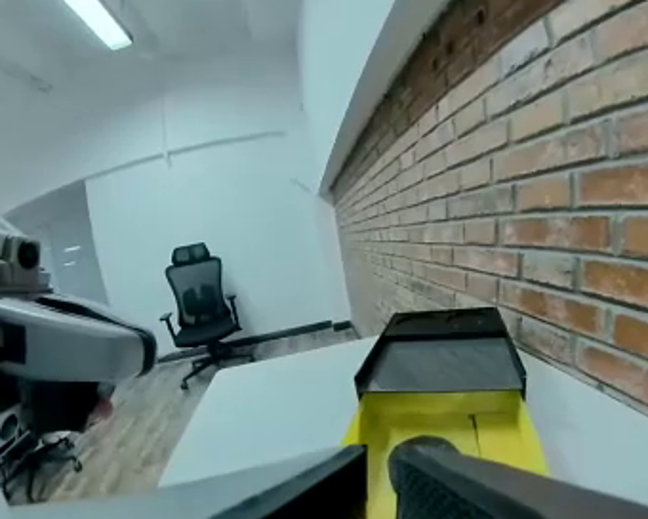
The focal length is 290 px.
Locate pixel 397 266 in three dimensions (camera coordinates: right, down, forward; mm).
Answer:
(289, 24, 1119)

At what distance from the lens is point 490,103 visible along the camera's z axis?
438 millimetres

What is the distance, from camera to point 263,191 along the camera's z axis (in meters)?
2.791

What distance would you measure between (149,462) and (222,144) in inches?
102.01

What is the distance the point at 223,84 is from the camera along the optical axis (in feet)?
8.854

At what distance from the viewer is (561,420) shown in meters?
0.234

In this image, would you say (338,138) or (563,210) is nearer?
(563,210)

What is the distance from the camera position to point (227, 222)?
2.789 meters

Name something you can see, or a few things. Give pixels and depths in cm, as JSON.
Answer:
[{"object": "office chair", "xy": [201, 306], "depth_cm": 248.7}, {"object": "yellow box", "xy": [462, 424], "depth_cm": 27.8}]

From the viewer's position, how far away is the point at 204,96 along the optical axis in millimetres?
2697

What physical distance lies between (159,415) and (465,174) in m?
2.345

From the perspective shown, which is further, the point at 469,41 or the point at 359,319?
the point at 359,319

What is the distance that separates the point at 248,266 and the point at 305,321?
78.1cm

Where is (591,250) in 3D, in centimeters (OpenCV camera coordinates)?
(33.6, -2.2, 27.1)

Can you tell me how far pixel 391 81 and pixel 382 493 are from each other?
0.971 m

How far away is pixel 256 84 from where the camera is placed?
271.8 centimetres

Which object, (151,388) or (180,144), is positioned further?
(180,144)

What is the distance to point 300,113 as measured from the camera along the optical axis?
276.1cm
